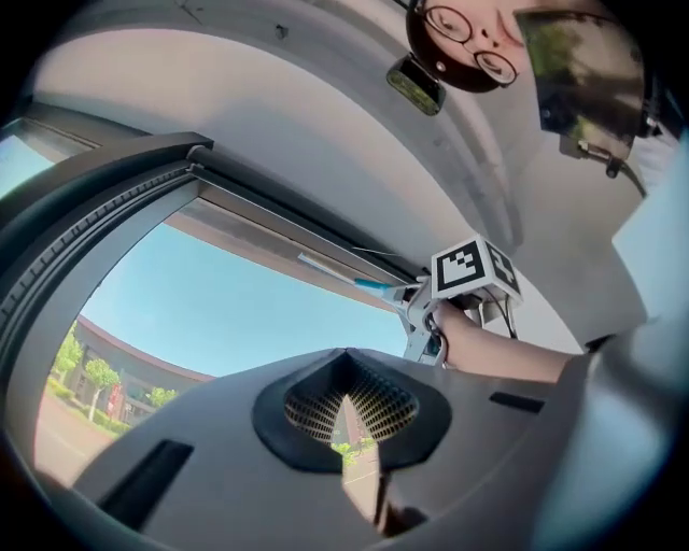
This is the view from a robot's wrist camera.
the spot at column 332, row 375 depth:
8.7 cm
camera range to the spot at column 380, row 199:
44.8 cm
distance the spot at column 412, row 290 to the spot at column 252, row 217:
37.6 cm
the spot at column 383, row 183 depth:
41.6 cm
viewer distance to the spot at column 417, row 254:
61.3 cm
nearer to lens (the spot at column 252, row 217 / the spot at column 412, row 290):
the spot at column 412, row 290
